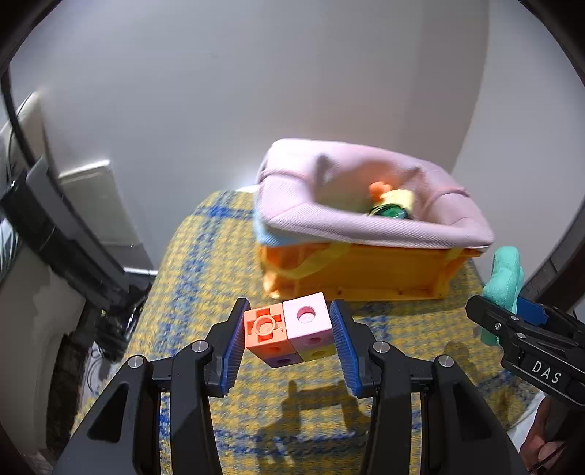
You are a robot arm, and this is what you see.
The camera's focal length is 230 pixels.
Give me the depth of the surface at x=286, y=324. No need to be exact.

10 cm

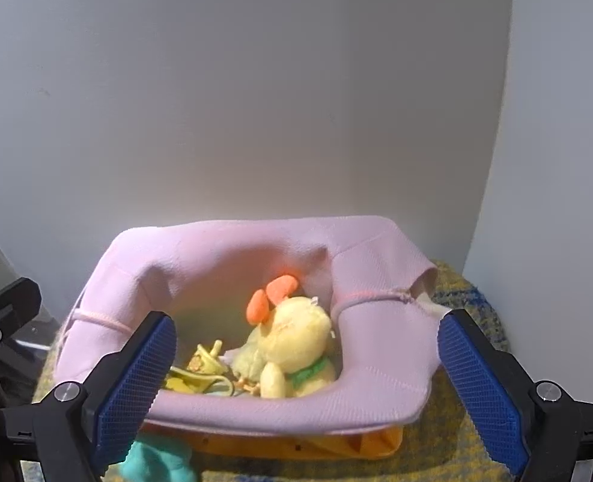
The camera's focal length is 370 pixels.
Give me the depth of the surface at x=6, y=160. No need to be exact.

45 cm

